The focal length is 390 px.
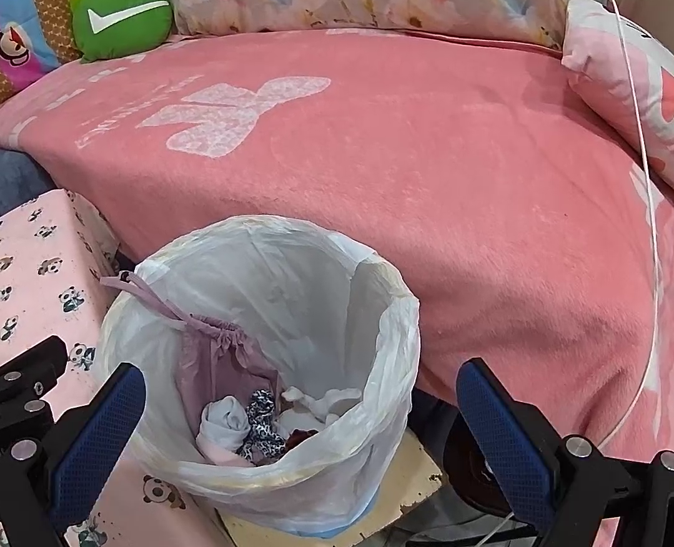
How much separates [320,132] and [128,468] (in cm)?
38.7

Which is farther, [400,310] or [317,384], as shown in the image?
[317,384]

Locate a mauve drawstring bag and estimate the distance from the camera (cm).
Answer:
[225,360], 37.3 cm

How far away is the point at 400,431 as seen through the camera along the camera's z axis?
0.251 meters

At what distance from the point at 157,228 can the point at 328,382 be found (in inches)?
11.56

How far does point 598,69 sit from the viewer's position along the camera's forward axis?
0.349m

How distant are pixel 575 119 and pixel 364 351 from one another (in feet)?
1.398

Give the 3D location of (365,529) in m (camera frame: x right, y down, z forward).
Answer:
(0.039, 0.291, 0.373)

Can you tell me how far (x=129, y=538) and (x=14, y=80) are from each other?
1.245 m

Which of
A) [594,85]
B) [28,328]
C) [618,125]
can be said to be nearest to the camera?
[28,328]

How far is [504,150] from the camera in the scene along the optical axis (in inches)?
15.15

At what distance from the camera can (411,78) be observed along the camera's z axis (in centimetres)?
54.0

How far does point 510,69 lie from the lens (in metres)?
0.569

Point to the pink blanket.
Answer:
(425, 192)

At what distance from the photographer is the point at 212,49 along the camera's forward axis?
806 mm

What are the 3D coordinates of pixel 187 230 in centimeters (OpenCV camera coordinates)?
(-17.8, -5.1, 43.7)

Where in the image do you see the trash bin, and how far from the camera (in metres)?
[262,373], 0.393 metres

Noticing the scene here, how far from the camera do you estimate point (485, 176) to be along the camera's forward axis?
1.162 ft

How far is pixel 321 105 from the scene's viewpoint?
1.586ft

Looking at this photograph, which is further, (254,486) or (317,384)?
(317,384)

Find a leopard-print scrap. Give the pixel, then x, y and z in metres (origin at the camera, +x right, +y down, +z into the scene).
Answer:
[262,429], at (-0.075, 0.164, 0.379)
